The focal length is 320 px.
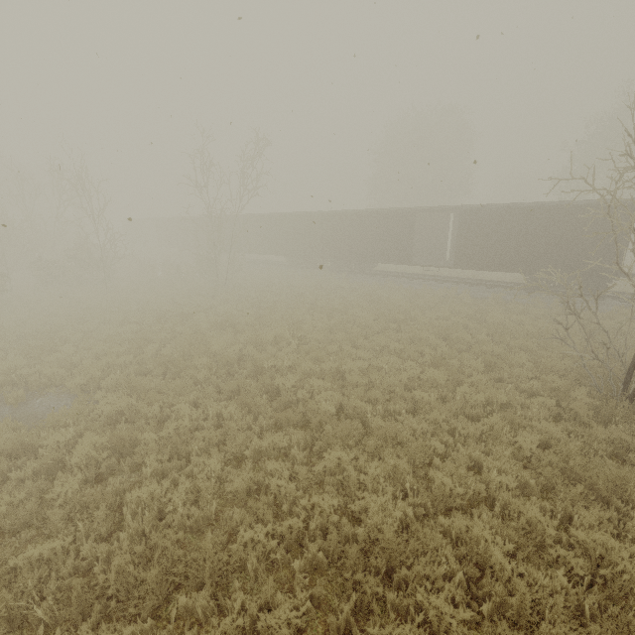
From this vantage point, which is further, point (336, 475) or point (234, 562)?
point (336, 475)

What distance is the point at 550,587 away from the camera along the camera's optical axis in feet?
12.6

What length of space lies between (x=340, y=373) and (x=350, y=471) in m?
4.17

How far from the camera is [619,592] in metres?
4.20

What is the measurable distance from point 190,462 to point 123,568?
7.74 ft

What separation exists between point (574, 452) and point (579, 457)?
175 millimetres

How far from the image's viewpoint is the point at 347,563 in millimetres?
4227

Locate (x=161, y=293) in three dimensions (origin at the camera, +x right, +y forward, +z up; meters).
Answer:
(-10.17, 20.66, 1.58)

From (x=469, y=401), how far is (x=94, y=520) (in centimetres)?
810

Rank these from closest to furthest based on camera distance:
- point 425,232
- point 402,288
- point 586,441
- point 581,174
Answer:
point 586,441 < point 402,288 < point 425,232 < point 581,174

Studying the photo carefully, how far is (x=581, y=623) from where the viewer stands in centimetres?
382

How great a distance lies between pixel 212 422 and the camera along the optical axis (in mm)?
7508

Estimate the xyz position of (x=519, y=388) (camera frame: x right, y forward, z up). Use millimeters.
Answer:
(5674, 8922, -1993)

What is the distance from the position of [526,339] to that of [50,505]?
1390cm

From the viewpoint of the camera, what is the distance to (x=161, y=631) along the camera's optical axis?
11.4ft

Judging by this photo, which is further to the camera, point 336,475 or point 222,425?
point 222,425

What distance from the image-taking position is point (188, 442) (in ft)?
22.9

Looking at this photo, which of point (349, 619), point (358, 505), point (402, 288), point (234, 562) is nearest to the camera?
point (349, 619)

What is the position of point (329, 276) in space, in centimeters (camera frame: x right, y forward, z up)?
(100, 2550, 331)

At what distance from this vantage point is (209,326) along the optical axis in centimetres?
1401

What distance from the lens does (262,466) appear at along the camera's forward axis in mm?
6219

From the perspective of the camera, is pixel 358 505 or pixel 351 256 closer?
pixel 358 505

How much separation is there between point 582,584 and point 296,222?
1054 inches
